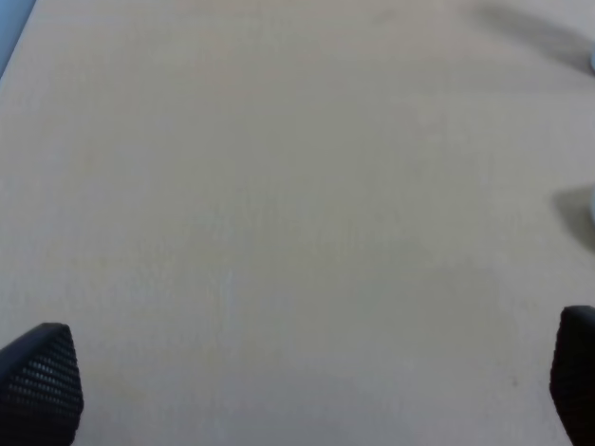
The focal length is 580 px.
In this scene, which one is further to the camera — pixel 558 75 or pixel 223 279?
pixel 558 75

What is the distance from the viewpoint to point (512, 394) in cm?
35.9

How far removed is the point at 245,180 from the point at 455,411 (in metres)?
0.221

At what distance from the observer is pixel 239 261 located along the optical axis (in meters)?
0.407

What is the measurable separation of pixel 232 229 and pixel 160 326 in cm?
8.7

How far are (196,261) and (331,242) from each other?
97 millimetres

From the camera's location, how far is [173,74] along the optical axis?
20.08 inches

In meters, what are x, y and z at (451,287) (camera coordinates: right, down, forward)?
(0.106, 0.044, 0.399)

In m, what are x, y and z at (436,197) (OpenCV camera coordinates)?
(0.106, -0.019, 0.442)

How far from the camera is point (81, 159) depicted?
45.6cm

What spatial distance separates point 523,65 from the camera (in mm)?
525

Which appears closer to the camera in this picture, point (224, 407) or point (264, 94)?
point (224, 407)

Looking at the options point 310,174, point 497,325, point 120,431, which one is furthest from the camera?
point 310,174

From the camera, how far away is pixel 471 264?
1.344 feet

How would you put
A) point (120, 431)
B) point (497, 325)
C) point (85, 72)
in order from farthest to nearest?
1. point (85, 72)
2. point (497, 325)
3. point (120, 431)

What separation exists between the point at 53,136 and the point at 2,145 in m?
0.039

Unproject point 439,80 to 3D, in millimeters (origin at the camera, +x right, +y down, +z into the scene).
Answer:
(126, -126, 513)

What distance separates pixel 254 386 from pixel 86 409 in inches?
3.94

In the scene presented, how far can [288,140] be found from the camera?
1.544 feet

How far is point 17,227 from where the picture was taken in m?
0.419

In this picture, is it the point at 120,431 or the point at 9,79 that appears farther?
the point at 9,79

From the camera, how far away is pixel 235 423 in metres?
0.345

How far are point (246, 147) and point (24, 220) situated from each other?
0.173 metres
